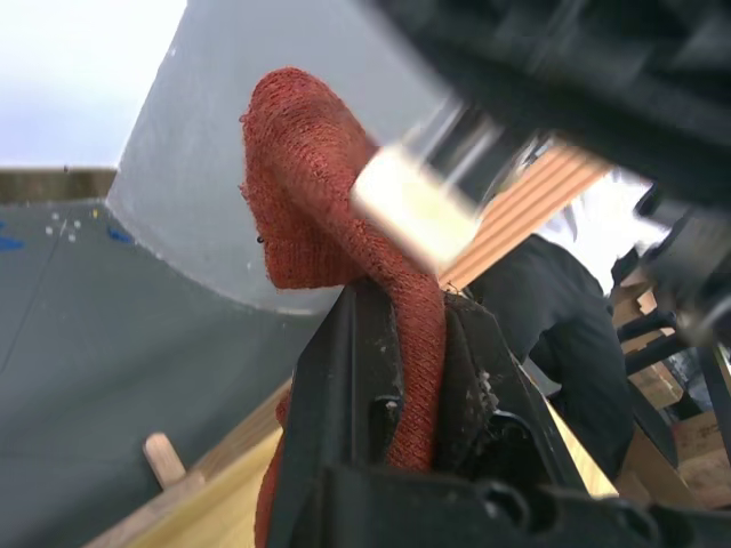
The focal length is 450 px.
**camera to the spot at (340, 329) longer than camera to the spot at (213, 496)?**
No.

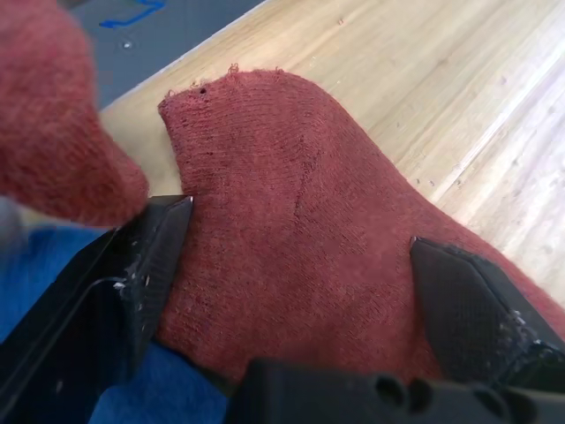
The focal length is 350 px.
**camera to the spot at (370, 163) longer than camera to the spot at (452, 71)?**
No.

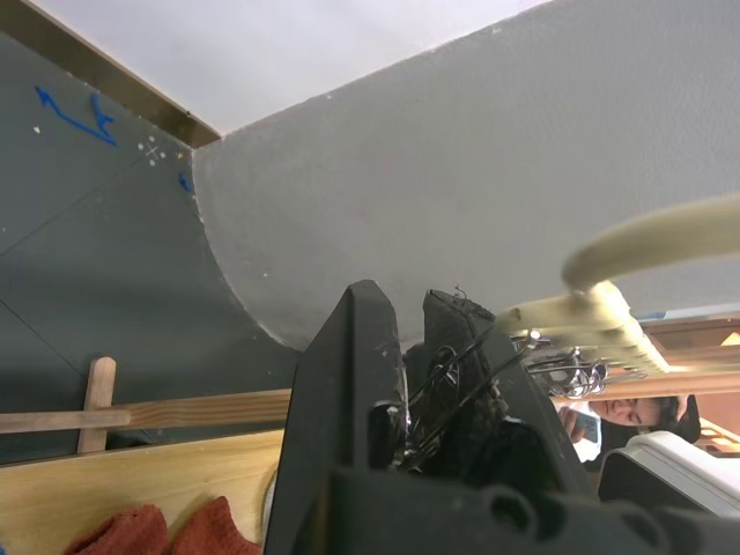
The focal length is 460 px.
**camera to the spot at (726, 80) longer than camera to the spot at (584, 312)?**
Yes.

